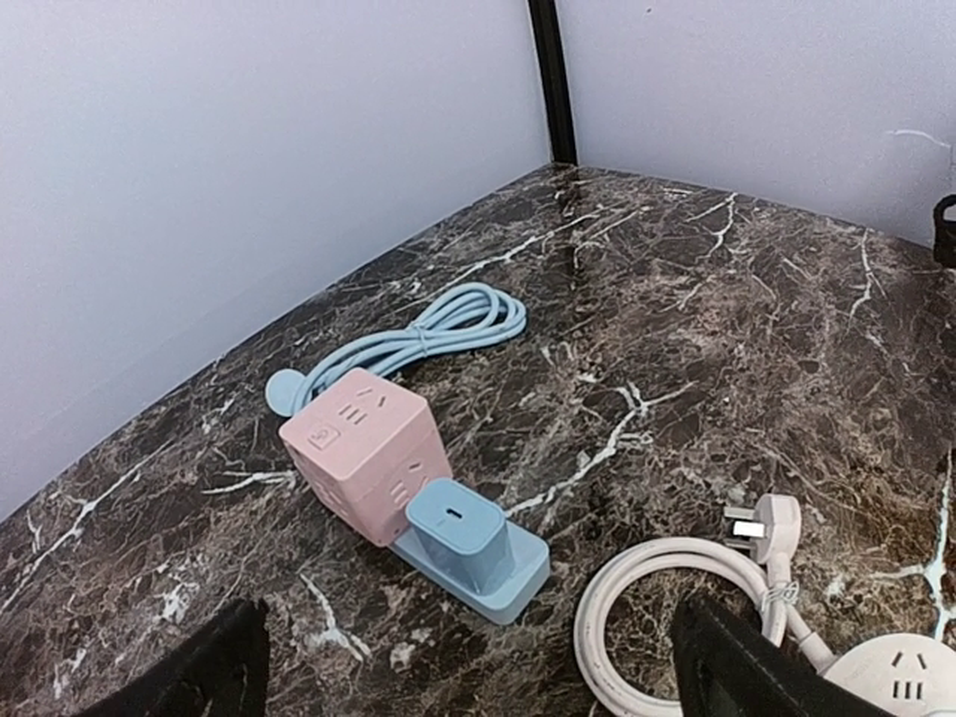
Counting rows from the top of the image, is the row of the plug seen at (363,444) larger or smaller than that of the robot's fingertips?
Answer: Smaller.
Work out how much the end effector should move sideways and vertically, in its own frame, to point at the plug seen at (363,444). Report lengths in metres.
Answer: 0.050 m left, then 0.041 m down.
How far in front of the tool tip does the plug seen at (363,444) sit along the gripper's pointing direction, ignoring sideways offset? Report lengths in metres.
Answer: Approx. 0.131 m.
